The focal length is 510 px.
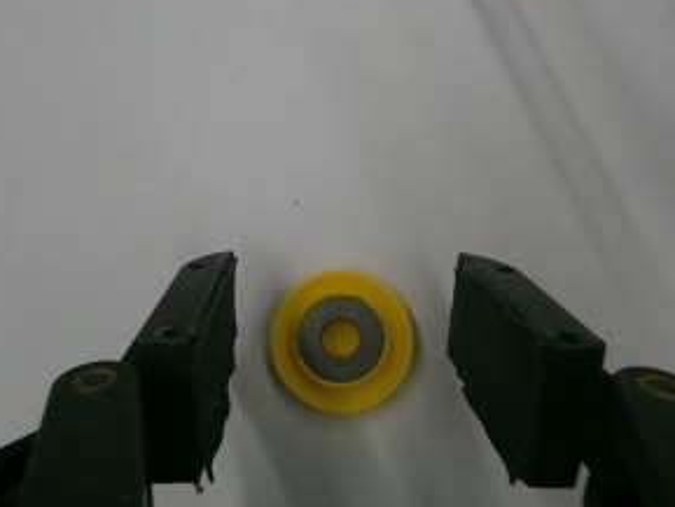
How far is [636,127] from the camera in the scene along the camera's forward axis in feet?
0.415

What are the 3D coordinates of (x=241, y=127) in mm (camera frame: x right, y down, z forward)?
(-24, -32, 126)

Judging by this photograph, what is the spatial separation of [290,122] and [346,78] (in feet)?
0.061

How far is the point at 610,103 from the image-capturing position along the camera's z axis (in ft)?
0.420

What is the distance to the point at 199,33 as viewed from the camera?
13.3 centimetres

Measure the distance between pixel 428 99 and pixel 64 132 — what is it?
94mm

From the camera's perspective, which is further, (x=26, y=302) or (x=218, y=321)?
(x=26, y=302)

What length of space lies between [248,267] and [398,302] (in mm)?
35

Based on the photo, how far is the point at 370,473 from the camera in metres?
0.107

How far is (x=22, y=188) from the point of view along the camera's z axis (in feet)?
0.401

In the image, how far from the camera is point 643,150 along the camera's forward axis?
0.125 metres

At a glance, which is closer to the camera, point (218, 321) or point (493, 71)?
point (218, 321)

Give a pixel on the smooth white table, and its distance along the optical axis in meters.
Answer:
(33, 113), 0.127 meters

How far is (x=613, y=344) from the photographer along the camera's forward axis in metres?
0.114

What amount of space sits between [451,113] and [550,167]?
0.026 m

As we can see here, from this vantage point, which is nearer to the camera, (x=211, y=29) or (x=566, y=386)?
(x=566, y=386)

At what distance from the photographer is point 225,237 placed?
0.120m

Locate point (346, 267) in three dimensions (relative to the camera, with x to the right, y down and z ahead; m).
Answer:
(0.002, 0.003, 0.118)
